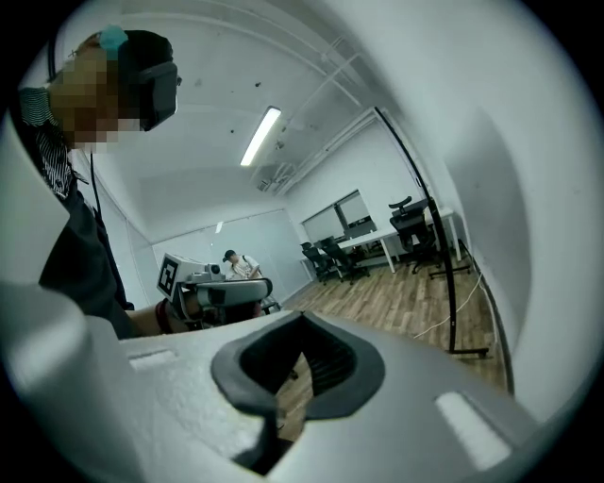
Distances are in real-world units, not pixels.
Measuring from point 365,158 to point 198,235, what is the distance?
4.09m

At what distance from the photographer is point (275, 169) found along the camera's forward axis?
4154mm

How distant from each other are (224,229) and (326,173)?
2935mm

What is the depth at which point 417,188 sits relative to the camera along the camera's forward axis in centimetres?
219.3

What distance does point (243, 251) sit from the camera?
3339 millimetres

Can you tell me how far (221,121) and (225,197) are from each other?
1.90 m

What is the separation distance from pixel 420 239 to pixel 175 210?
495.9cm

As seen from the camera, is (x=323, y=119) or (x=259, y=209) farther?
(x=259, y=209)

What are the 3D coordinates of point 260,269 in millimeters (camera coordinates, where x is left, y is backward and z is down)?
(1039, -3426, 712)

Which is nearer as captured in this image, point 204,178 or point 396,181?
point 396,181

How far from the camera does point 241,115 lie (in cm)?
214.1

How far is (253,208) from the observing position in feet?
12.79

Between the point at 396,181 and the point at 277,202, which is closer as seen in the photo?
the point at 396,181

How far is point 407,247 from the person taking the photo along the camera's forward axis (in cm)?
206.6

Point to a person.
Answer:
[237,264]

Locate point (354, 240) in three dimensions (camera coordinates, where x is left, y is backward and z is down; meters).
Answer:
(-1.178, -3.189, -0.010)

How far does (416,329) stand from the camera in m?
1.06

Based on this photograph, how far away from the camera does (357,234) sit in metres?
3.34
